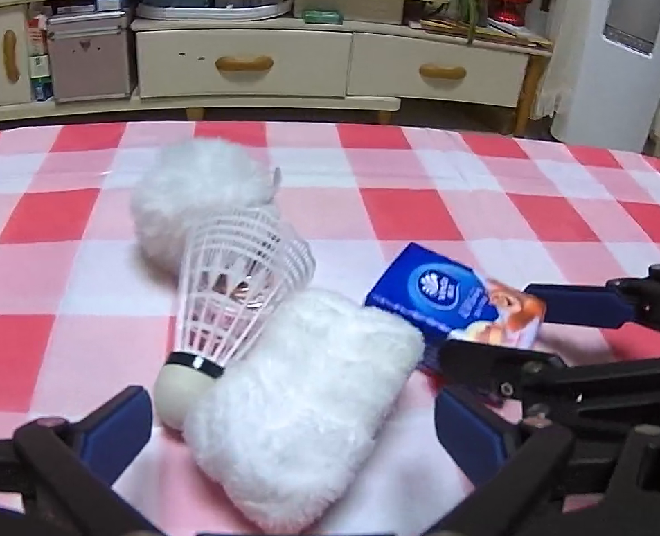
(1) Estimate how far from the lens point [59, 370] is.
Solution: 18.1 cm.
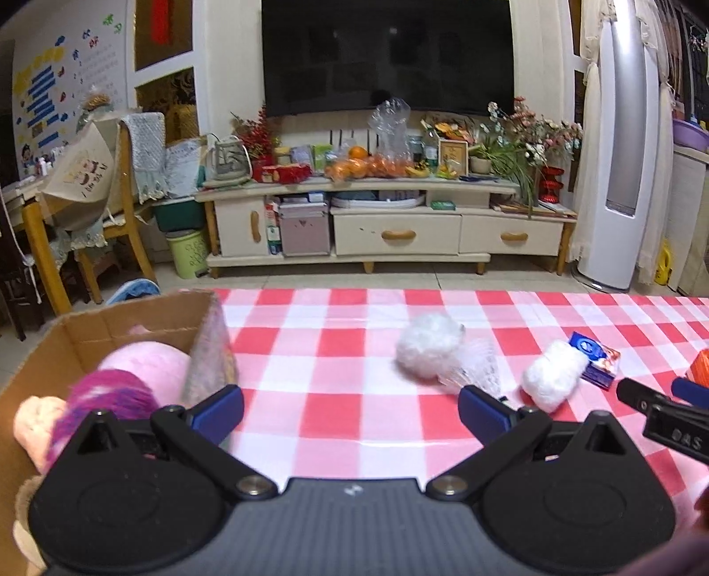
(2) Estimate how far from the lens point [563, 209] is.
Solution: 120.0 cm.
